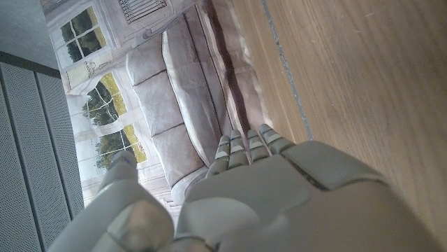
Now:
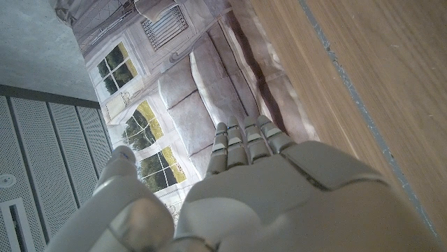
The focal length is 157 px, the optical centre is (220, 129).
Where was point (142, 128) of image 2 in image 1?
[106, 102]
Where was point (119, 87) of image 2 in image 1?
[84, 55]
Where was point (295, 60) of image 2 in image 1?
[259, 55]
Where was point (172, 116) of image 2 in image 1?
[137, 93]
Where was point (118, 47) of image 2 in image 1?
[87, 11]
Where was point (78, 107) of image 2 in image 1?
[36, 72]
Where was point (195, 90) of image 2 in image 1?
[164, 70]
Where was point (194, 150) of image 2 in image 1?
[157, 131]
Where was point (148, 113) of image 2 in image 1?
[112, 87]
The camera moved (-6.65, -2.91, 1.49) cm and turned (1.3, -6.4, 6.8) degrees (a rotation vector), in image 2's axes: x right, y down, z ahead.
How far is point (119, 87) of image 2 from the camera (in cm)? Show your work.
In image 1: (84, 55)
Lens distortion: small, but non-square pixels can throw off triangulation
Estimated depth ≈ 73.1 cm
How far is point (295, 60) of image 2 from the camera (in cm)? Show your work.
In image 1: (259, 55)
Lens distortion: small, but non-square pixels can throw off triangulation
Estimated depth ≈ 43.1 cm
